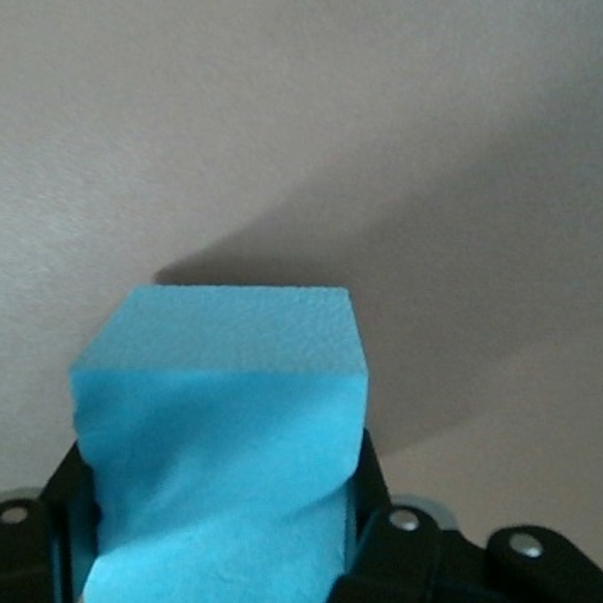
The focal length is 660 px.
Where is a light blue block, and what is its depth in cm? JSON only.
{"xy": [222, 394], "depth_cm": 12.7}
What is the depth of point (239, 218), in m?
0.185
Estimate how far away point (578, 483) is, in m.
0.194
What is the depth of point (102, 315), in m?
0.193
